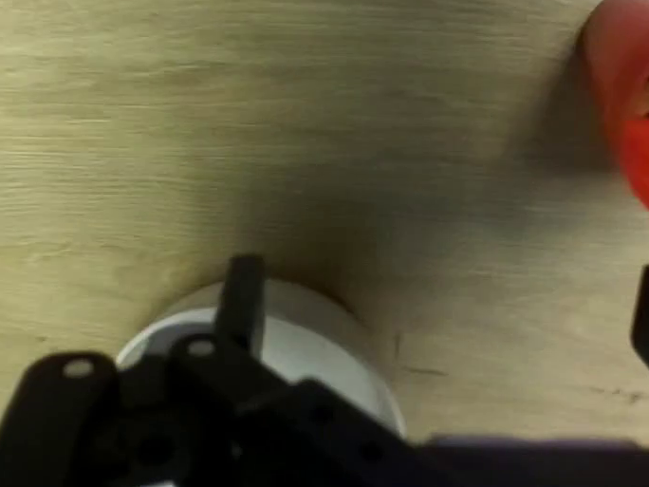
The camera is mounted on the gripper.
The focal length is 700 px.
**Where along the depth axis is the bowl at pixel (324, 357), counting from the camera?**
Its depth is about 30.7 cm.

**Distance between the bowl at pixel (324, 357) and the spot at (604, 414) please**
Straight line: 18.0 cm.

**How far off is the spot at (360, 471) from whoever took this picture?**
About 8.3 cm from the camera.

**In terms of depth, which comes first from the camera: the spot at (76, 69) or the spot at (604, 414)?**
The spot at (76, 69) sits closer.

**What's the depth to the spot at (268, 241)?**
36.3 cm or so.

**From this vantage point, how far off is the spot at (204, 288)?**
It's 35.6 cm away.

